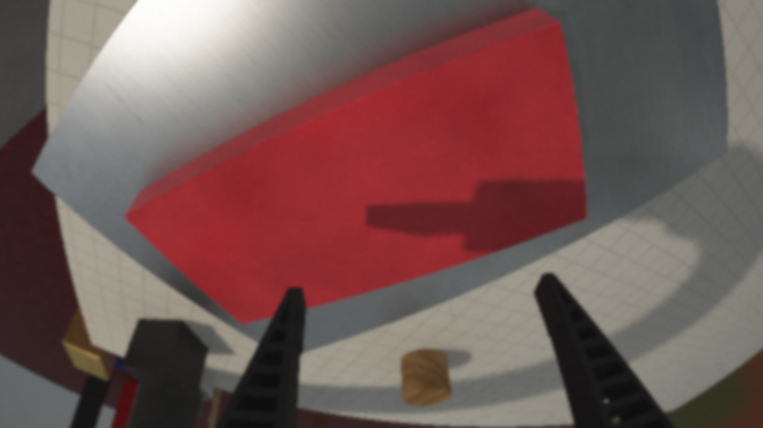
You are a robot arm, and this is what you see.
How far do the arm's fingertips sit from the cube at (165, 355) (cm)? About 23.0 cm.
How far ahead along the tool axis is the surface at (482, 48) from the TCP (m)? Roughly 0.045 m ahead of the tips.
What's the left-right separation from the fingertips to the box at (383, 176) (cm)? Close to 1.4 cm left.
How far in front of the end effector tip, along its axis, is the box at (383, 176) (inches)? Approximately 1.8 in.
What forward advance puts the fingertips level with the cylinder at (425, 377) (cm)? The cylinder at (425, 377): 4.0 cm.
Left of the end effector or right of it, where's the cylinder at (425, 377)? right
